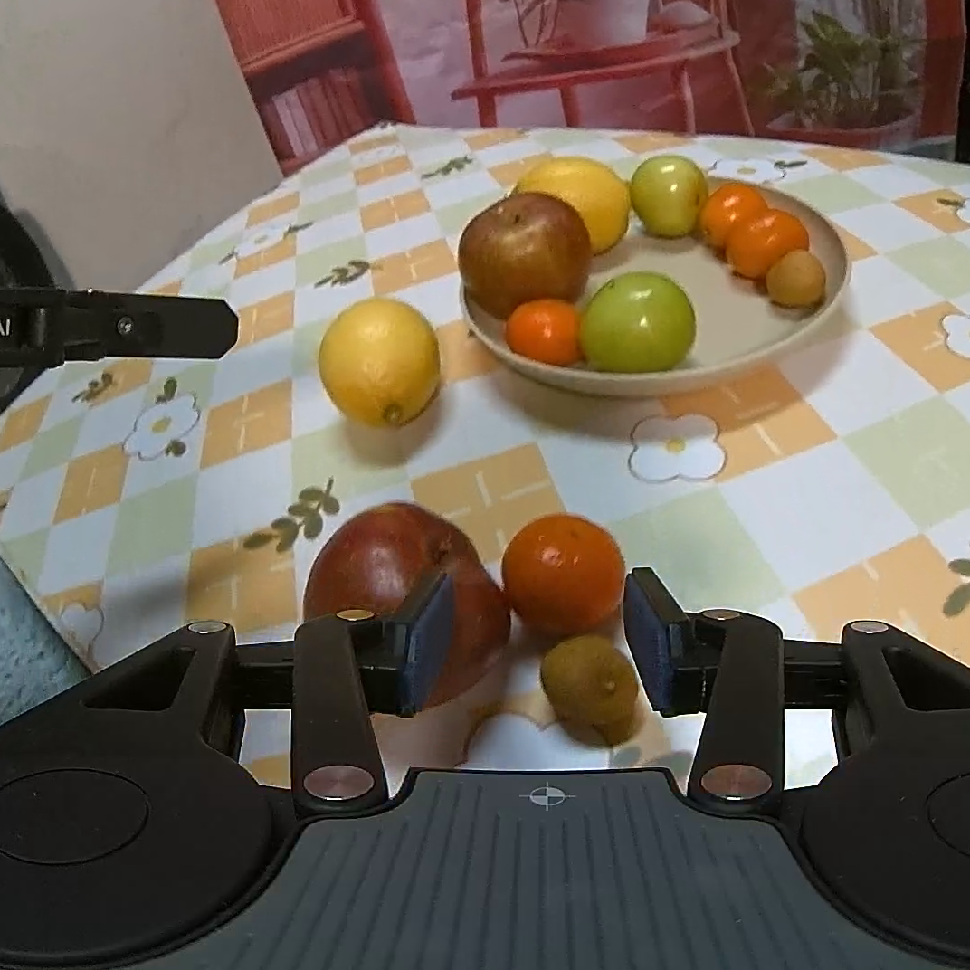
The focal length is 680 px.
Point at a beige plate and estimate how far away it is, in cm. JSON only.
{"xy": [743, 330], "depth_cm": 30.5}
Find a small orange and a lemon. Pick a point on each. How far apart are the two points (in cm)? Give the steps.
Small orange: at (562, 571), depth ~ 17.3 cm
Lemon: at (376, 351), depth ~ 28.1 cm
Gap across the image ~ 10.2 cm
Depth gap = 28.1 - 17.3 = 10.8 cm
Distance = sqrt(gap across the image**2 + depth gap**2) = sqrt(10.2**2 + 10.8**2) = 14.9 cm
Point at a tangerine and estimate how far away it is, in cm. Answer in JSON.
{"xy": [758, 241], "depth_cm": 31.4}
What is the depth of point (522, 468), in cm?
27.7
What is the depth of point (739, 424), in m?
0.268
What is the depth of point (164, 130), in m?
1.065
